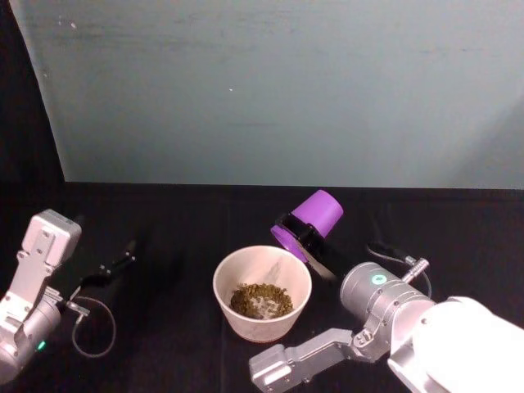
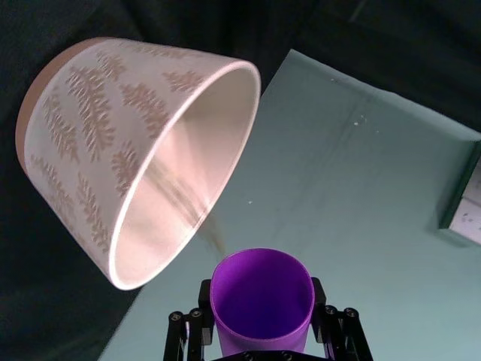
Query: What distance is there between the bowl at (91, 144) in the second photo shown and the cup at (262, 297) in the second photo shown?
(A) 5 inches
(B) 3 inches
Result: (A)
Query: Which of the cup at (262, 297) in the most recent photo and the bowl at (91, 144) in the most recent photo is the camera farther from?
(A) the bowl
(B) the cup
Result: (B)
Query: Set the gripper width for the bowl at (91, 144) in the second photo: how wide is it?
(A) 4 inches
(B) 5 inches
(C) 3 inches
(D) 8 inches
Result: (B)
